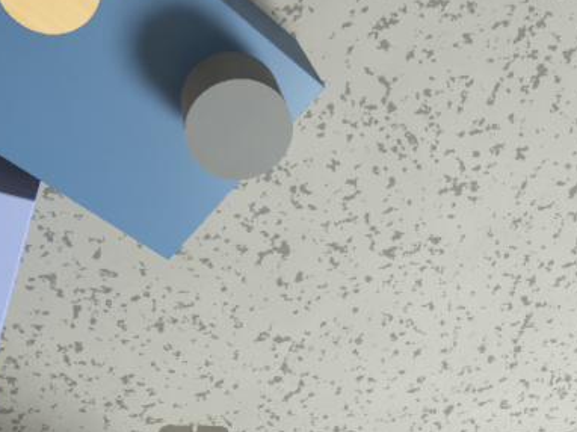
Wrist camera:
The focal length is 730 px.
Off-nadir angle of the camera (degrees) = 31
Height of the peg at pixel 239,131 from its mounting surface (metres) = 0.032
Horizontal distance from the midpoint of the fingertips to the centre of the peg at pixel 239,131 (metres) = 0.023
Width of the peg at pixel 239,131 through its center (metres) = 0.038
